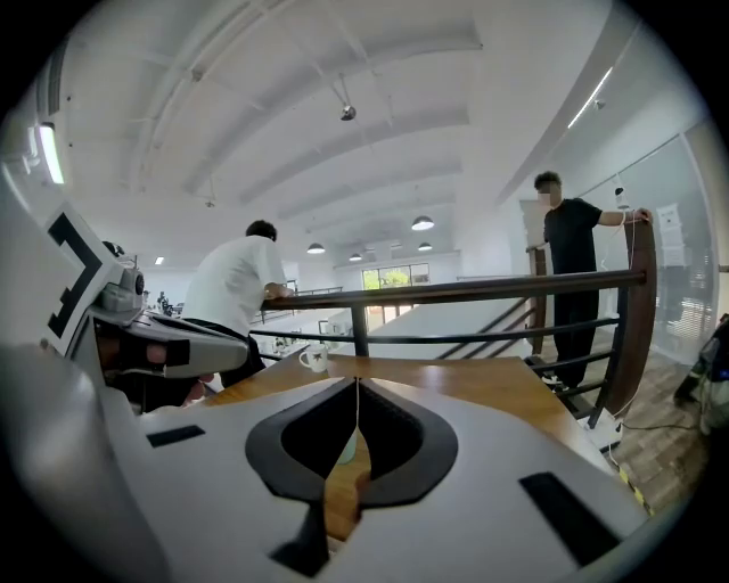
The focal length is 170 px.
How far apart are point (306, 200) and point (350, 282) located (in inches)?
128.39

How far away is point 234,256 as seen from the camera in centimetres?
75.6

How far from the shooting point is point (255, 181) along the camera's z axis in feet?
8.64

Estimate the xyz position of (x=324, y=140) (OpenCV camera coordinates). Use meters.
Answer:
(-0.580, -2.406, 2.184)

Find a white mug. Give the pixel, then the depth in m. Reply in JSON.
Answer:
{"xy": [312, 361], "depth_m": 0.598}

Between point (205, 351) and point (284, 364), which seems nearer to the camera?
point (205, 351)

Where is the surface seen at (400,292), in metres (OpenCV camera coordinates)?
(0.165, 0.001, 0.703)

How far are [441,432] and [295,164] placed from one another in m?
3.59

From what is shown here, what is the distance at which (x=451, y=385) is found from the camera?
438mm

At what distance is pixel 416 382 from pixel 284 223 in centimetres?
459.9

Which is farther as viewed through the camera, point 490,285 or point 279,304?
point 279,304

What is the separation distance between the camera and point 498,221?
7.497 ft

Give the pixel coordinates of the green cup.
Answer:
(346,452)

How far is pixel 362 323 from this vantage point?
79.4 cm

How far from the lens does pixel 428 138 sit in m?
2.25

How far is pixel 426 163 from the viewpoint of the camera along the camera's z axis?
2.79 m

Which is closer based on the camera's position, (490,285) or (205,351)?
(205,351)

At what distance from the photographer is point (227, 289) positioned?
0.71m

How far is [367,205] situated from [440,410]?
4.49 metres
